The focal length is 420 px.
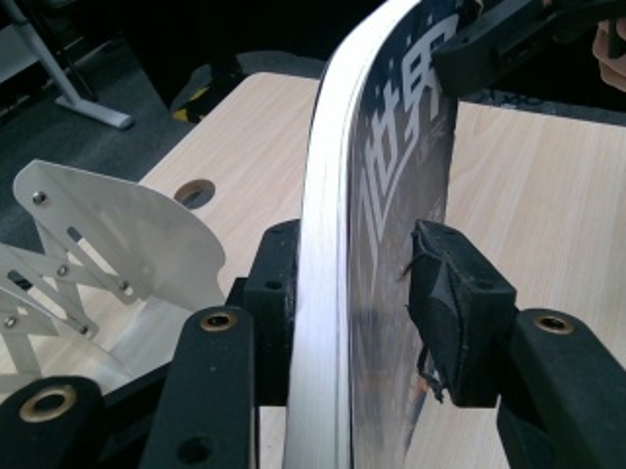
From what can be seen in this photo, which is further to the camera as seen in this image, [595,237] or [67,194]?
[595,237]

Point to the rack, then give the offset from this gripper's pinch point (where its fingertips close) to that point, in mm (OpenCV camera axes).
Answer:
[55, 256], offset (-201, 10, 200)

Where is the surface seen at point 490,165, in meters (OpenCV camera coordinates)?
(0.186, -0.073, 0.439)

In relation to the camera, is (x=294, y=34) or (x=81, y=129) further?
(x=81, y=129)

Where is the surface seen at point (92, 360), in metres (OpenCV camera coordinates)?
(-0.191, 0.110, 0.369)

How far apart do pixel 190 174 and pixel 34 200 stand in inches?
9.44

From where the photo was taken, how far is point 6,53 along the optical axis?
1.715 metres

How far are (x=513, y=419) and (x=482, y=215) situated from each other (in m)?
0.357

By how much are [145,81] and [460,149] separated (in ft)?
6.398

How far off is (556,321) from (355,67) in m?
0.071

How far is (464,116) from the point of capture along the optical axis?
1.618 ft

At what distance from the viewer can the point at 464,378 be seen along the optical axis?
0.248 ft

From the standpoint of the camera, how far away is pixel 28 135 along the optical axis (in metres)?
1.909

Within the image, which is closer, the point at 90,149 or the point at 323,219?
the point at 323,219

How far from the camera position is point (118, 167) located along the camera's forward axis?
5.327ft

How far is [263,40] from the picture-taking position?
1.654m

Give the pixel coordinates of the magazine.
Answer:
[368, 196]

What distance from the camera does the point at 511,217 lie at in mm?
392

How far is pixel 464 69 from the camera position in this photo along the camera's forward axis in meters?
0.152
